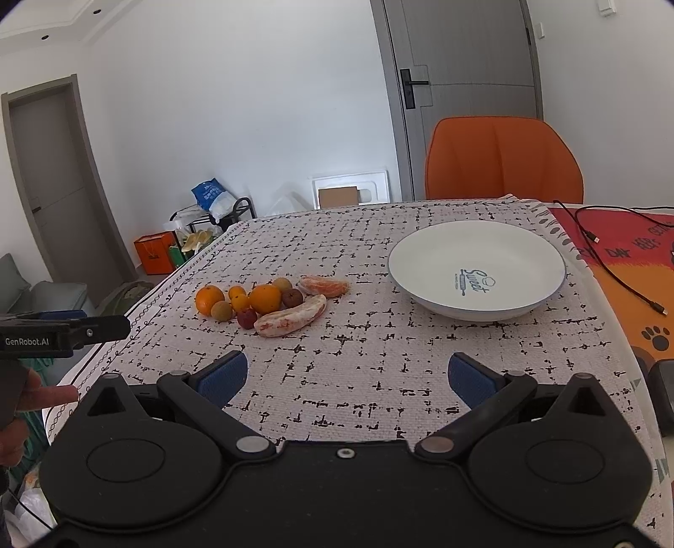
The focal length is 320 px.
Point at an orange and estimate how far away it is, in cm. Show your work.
Location: (265, 297)
Edges: (249, 302), (281, 296)
Size in pixels = sqrt((281 - 249)^2 + (302 - 296)^2) = 33 px
Physical size ≈ 3.9 cm
Depth = focal length * physical size / size in pixels = 320 * 3.9 / 33 = 37.8 cm
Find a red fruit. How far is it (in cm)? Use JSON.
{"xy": [247, 318], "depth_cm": 34.7}
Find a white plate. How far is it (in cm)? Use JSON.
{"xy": [474, 271], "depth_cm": 36.0}
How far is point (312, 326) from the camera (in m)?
0.334
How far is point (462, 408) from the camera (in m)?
0.214
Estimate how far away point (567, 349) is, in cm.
23.3
